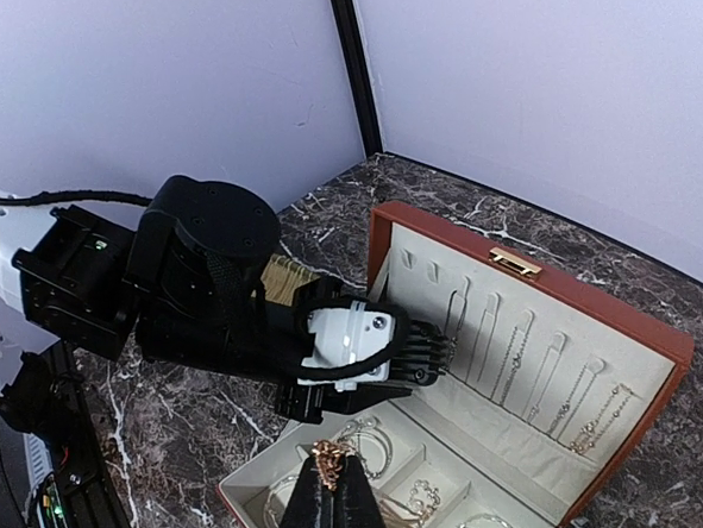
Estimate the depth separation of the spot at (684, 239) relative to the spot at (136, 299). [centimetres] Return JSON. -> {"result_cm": 22.5}
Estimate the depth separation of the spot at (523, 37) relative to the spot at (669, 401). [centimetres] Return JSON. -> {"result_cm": 14.9}
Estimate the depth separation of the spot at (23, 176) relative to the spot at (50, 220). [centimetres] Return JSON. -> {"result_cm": 24.4}
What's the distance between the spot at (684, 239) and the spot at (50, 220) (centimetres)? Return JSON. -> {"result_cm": 69.7}
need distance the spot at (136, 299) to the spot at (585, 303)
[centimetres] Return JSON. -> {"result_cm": 25.3}
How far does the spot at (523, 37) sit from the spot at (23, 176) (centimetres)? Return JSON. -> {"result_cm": 74.9}
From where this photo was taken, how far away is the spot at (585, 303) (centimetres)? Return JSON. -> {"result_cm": 19.4}
